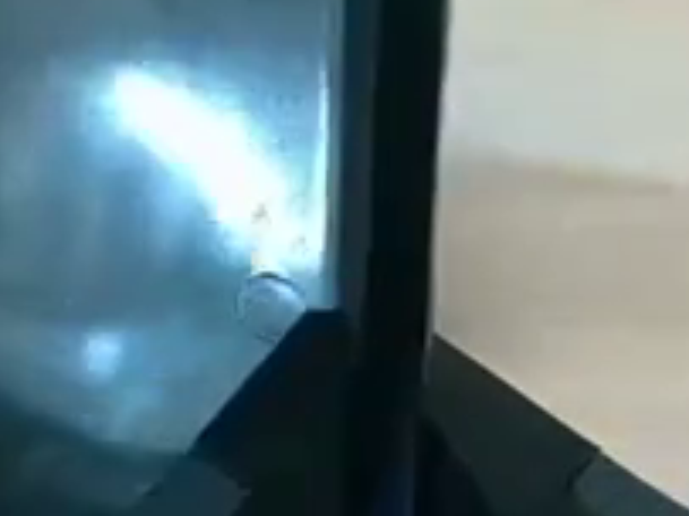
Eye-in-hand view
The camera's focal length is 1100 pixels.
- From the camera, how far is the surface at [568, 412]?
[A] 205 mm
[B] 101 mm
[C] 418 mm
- [A] 205 mm
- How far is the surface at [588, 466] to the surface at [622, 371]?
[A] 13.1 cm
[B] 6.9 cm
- [A] 13.1 cm
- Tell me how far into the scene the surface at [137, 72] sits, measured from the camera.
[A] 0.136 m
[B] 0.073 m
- [A] 0.136 m
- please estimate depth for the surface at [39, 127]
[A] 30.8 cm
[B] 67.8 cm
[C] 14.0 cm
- [C] 14.0 cm
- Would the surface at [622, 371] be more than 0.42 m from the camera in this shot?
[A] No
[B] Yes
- [A] No
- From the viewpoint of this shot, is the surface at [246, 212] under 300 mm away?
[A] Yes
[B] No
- [A] Yes
